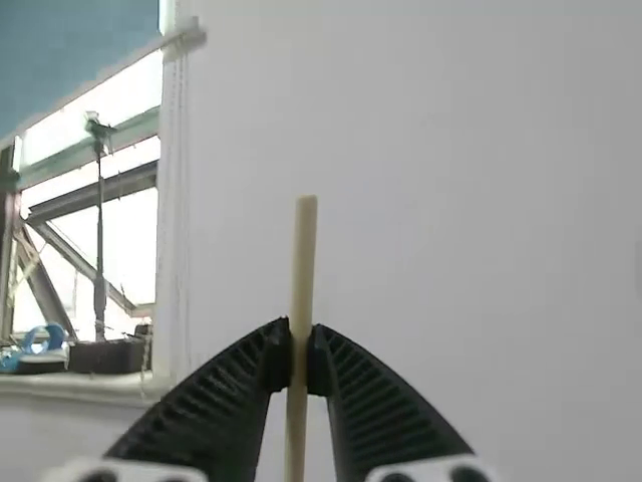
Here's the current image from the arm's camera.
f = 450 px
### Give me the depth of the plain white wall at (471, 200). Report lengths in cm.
around 42 cm

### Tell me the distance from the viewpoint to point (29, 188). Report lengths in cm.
around 109 cm

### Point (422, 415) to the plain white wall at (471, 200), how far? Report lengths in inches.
around 14 in

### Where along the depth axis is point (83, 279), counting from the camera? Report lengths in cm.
around 95 cm

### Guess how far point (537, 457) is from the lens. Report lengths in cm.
around 38 cm

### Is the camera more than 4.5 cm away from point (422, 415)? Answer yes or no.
yes

